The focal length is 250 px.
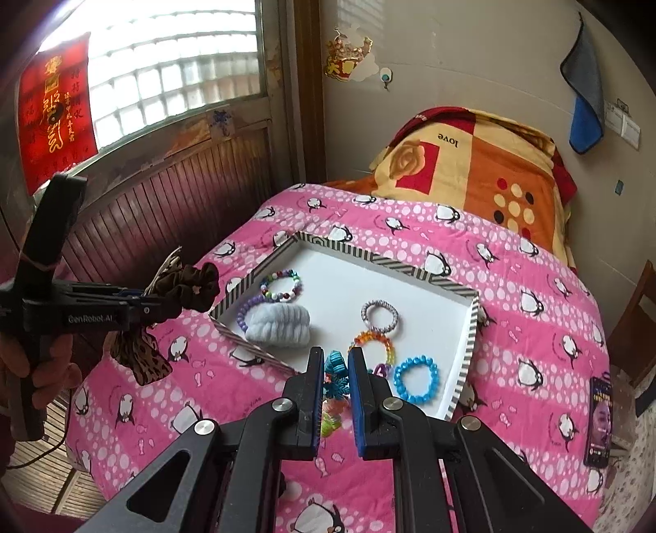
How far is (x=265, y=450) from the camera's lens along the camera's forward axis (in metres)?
0.057

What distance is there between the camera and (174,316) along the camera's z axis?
0.635ft

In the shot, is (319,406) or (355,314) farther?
(355,314)

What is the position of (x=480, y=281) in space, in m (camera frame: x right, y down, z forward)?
(0.261, -0.016, 0.384)

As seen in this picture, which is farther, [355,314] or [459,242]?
[459,242]

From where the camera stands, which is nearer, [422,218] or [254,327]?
[254,327]

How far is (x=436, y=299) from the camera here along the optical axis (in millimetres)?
371

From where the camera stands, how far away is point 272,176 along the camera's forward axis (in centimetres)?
72.0

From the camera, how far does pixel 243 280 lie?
36.5cm

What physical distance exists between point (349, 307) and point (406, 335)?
0.092 metres

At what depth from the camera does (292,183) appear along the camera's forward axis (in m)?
0.815

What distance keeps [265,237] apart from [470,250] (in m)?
0.396

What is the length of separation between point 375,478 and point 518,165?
2.293ft

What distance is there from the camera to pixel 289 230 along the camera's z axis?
496mm

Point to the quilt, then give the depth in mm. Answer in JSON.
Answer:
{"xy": [533, 328], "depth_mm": 313}

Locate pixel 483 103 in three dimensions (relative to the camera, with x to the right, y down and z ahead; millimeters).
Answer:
(418, -512, 450)

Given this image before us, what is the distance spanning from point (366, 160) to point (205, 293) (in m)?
0.765

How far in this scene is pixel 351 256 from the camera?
16.61 inches
